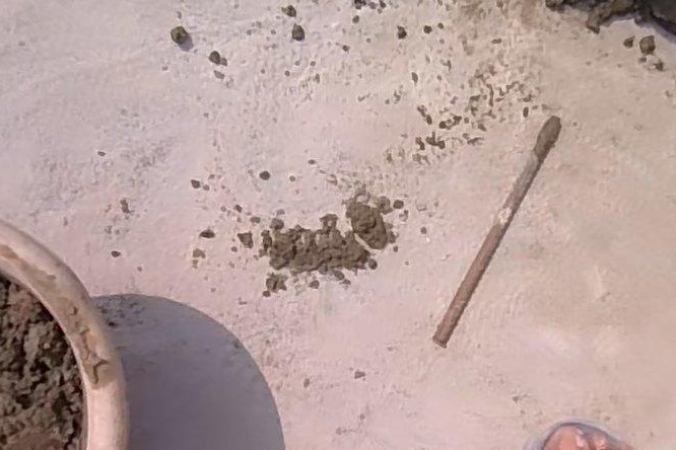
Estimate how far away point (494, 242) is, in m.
0.463
